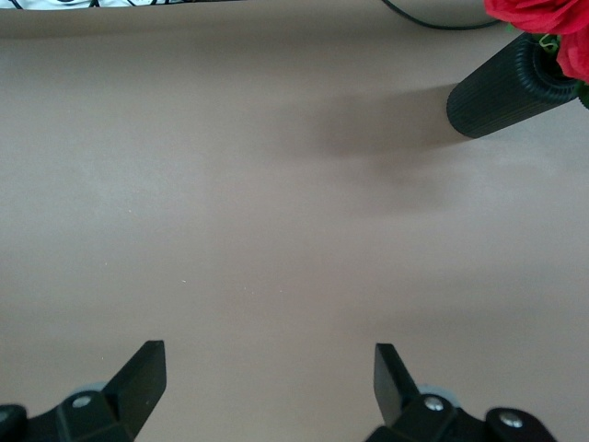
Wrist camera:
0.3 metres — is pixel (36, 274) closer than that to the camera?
No.
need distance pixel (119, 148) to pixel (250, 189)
0.22 metres.
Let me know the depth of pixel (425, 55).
0.57 metres.
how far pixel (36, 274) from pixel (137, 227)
0.19 metres.
